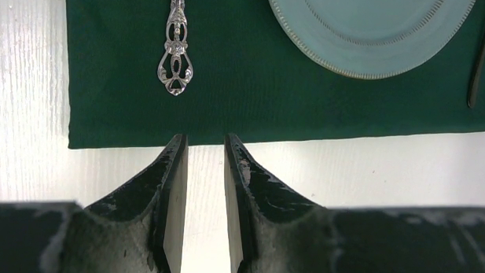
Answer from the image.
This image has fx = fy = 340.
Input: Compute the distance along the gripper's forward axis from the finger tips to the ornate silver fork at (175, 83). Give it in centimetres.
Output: 8.3
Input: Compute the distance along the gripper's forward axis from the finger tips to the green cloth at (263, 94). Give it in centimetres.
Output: 9.3
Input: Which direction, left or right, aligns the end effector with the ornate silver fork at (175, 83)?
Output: left
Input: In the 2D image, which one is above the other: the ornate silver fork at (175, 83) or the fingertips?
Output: The ornate silver fork at (175, 83)
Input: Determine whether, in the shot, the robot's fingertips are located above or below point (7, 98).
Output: Below
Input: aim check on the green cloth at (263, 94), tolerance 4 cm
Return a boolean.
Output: False
